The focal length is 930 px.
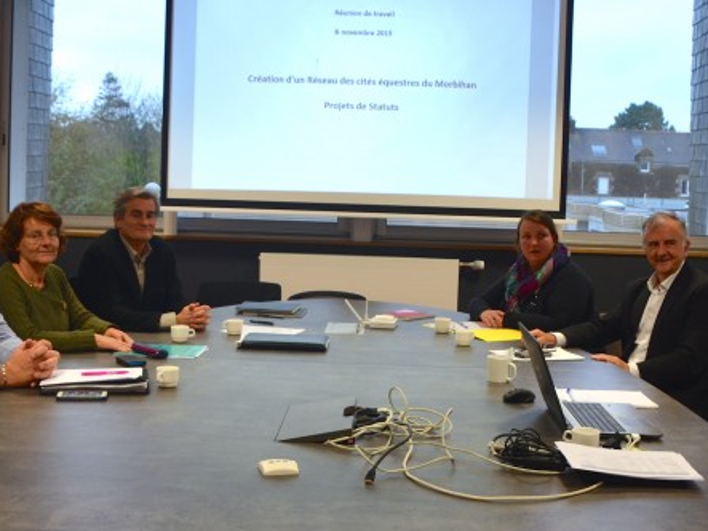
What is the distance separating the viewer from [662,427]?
2542 mm

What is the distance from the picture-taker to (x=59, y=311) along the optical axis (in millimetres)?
3560

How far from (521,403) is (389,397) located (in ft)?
1.28

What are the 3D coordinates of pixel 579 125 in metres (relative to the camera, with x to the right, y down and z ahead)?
(1.53, -0.95, 6.25)

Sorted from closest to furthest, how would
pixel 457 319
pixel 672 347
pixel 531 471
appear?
pixel 531 471 → pixel 672 347 → pixel 457 319

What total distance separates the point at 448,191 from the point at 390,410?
357cm

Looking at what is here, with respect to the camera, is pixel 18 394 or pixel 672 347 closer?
pixel 18 394

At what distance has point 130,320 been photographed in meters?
4.07

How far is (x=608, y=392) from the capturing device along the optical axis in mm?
2931

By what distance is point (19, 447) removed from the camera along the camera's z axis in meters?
2.21

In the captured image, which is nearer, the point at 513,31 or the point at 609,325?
the point at 609,325

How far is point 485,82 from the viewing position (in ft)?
19.3

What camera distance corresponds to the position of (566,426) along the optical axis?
2.35 metres

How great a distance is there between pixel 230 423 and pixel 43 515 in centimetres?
72

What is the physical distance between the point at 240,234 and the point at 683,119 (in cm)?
313

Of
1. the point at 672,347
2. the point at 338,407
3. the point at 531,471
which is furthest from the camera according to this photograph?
the point at 672,347

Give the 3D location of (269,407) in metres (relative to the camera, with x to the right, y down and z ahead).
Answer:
(-0.24, 0.39, 2.65)

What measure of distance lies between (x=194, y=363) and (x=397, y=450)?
1127 millimetres

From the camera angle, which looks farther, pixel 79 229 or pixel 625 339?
pixel 79 229

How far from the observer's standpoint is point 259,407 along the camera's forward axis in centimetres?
264

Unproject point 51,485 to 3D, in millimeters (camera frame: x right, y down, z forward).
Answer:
(-621, 450, 1968)

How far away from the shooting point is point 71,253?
20.7 ft

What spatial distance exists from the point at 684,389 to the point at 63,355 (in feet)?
7.74
